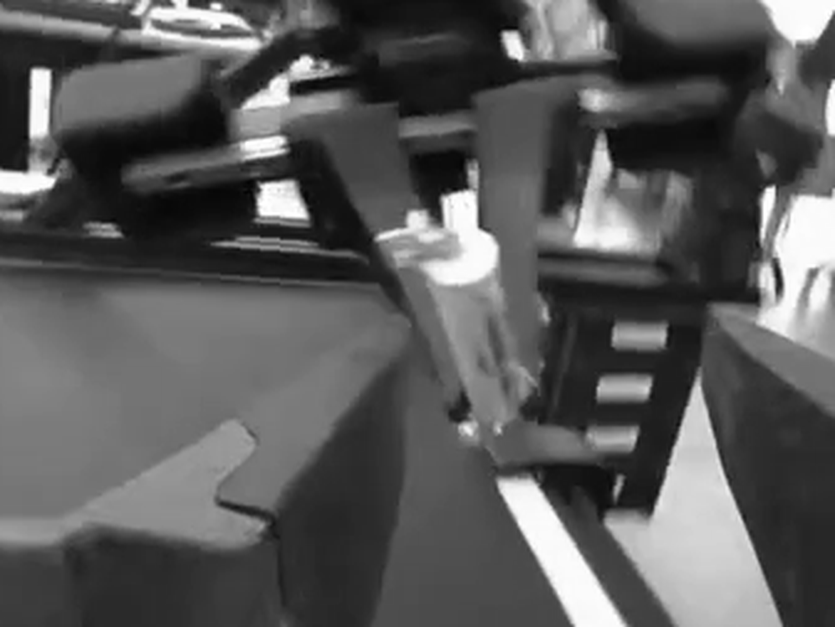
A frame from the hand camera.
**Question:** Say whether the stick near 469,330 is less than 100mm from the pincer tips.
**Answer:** yes

